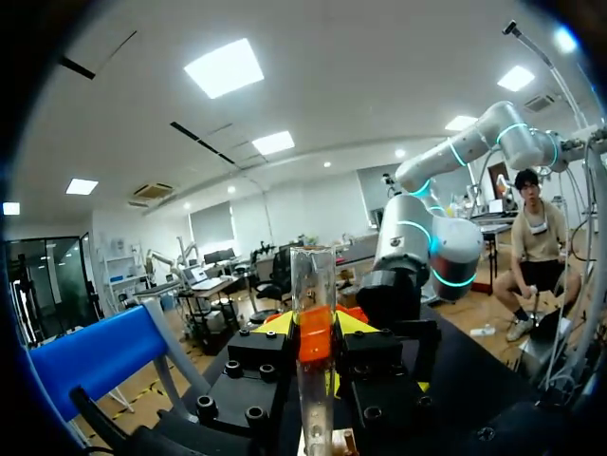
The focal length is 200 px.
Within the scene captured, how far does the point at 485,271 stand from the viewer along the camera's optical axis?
2227mm

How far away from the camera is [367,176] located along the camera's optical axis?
5249 mm

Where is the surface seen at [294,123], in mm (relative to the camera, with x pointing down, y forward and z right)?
(-1627, 2520, -271)

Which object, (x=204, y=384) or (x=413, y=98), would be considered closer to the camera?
(x=204, y=384)

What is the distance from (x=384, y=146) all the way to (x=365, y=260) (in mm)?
3068

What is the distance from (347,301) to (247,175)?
10.336ft

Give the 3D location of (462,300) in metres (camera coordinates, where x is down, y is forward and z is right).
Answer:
(0.701, 1.726, 1.663)

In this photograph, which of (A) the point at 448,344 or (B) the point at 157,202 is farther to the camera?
(B) the point at 157,202

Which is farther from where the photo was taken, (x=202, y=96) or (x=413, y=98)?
(x=413, y=98)

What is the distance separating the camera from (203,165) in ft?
9.780

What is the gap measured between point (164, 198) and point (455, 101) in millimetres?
5990

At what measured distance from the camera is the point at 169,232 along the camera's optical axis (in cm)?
474.4

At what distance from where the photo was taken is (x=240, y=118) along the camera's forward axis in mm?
2056

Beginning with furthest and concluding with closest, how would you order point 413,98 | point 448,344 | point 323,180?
point 323,180 → point 413,98 → point 448,344

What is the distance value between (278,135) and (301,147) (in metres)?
0.780

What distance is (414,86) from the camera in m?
1.811

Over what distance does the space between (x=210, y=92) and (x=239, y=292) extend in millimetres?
4247

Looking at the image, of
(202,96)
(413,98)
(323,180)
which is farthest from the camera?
(323,180)

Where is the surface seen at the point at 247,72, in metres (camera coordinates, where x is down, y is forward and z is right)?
(-1.463, 1.263, -0.589)

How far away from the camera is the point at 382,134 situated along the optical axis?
10.985 ft

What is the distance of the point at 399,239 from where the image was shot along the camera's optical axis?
0.974 feet

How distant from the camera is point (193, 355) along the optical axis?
5.595ft

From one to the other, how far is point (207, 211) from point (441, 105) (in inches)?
248.02
